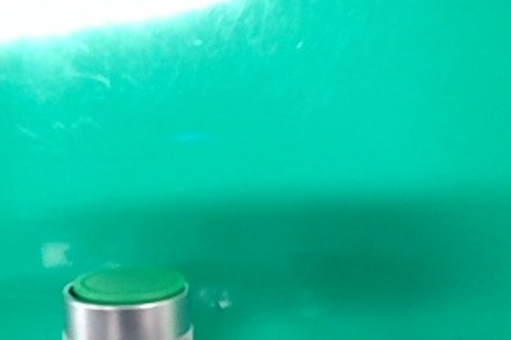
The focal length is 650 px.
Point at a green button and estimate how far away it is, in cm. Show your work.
Position in the image: (119, 285)
Edges: (72, 287), (186, 287)
Span in the image = 186 − 72 = 114 px
Physical span ≈ 2.5 cm
Distance = focal length × physical span ÷ span in the image = 650 × 2.5 ÷ 114 = 14.3 cm
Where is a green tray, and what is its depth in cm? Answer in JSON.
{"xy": [354, 59], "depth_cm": 17.4}
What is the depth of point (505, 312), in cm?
18.1
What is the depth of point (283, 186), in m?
0.180
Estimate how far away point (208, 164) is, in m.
0.181
